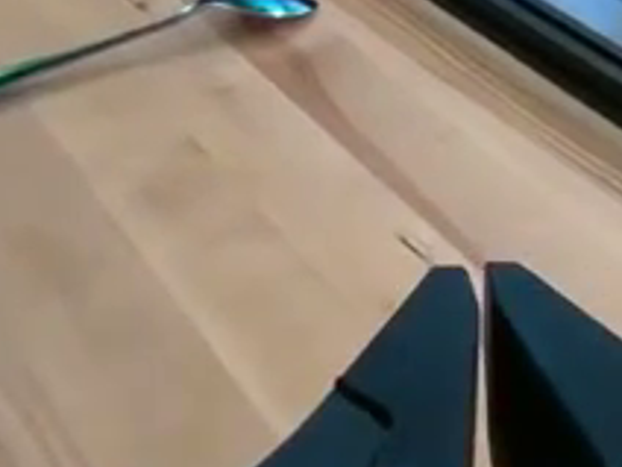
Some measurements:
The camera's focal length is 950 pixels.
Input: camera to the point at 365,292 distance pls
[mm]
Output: approximately 313 mm
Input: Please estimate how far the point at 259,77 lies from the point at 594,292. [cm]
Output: approximately 16.9 cm
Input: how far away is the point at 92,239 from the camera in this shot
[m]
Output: approximately 0.335 m
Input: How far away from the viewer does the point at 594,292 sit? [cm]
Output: approximately 30.8 cm
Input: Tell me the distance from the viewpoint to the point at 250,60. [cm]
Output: approximately 41.0 cm
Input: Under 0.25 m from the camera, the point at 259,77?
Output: no
